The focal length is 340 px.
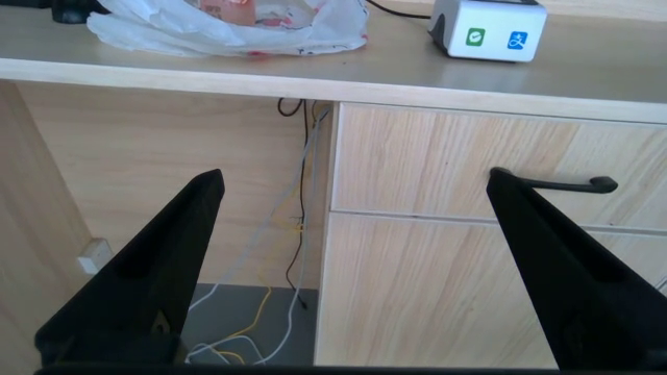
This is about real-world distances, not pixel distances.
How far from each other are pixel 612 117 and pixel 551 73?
0.07 m

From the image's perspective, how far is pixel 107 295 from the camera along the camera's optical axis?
7.3 centimetres

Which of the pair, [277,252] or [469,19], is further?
[277,252]

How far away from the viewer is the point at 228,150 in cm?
94.7

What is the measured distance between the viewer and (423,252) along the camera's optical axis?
429 mm

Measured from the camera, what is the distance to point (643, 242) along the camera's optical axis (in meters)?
0.37

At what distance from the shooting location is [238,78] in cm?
31.4

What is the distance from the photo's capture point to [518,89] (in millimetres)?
319

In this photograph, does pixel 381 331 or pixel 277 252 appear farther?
pixel 277 252

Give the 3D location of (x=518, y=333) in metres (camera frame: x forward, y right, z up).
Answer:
(0.515, 0.287, -0.212)

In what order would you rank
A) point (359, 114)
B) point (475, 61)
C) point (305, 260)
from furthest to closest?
point (305, 260)
point (475, 61)
point (359, 114)

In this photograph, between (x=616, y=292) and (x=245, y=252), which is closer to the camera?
(x=616, y=292)

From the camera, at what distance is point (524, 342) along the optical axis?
1.732 ft

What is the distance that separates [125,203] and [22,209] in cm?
24.9

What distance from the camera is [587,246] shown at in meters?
0.09

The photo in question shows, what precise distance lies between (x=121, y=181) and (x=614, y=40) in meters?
1.20

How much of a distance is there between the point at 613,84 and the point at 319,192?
737mm

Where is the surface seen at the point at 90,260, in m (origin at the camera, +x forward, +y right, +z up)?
(1.149, -0.828, -0.222)

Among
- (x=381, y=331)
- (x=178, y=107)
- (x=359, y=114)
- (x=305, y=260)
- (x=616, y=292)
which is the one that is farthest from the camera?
(x=305, y=260)

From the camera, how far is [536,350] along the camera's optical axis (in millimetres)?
540

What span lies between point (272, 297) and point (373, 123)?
1041 mm

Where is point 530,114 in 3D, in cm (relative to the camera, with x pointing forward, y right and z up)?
(31.8, 19.0, 7.8)
